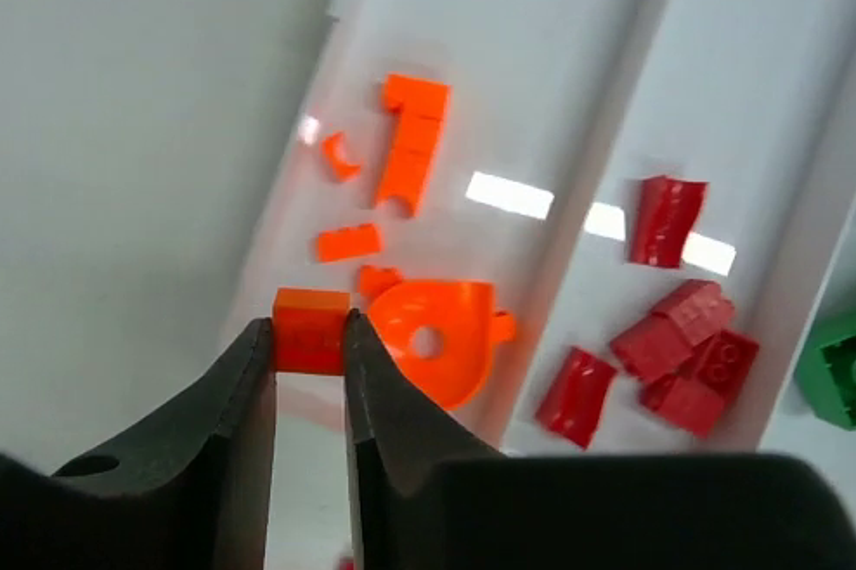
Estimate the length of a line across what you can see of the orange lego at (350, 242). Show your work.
Physical size ≈ 2.4 cm
Opposite edges: (318, 249), (380, 236)
Size in pixels = √((380 − 318)² + (249 − 236)²) = 63 px
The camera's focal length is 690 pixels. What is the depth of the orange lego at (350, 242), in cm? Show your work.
Distance from the camera = focal length × physical size / size in pixels = 690 × 2.4 / 63 = 26.3 cm
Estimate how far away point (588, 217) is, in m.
0.26
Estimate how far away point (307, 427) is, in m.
0.27
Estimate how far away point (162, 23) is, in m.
0.27
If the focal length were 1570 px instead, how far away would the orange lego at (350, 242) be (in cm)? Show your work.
Distance from the camera = focal length × physical size / size in pixels = 1570 × 2.4 / 63 = 59.8 cm
